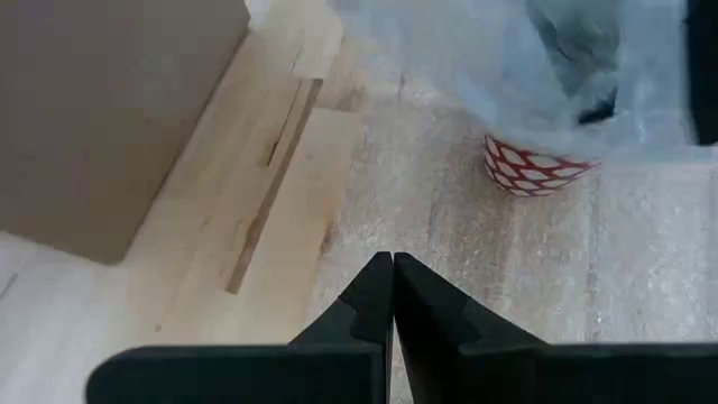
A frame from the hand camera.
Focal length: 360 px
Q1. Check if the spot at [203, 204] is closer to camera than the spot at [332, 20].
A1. Yes.

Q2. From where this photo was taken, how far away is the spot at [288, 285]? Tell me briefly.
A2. The z-distance from the camera to the spot at [288, 285] is 236 millimeters.

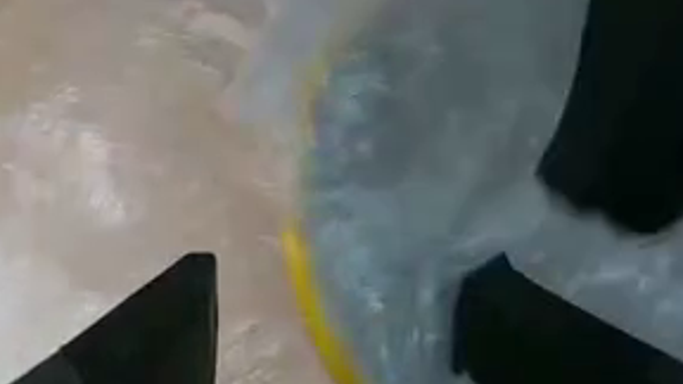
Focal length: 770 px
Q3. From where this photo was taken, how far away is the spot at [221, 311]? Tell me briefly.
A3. The z-distance from the camera to the spot at [221, 311] is 182 millimeters.

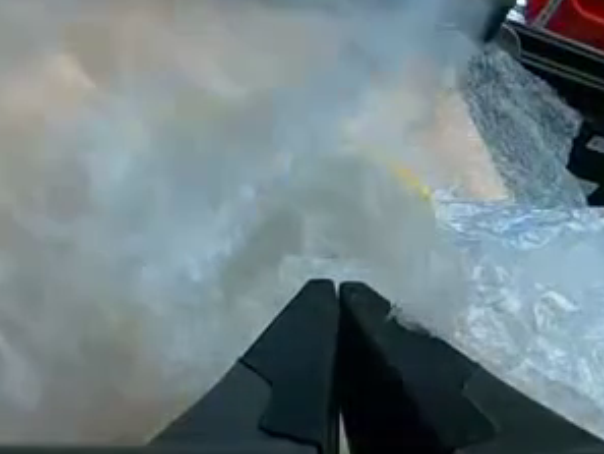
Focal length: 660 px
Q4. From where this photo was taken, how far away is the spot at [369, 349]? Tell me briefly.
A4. The z-distance from the camera to the spot at [369, 349] is 82 millimeters.

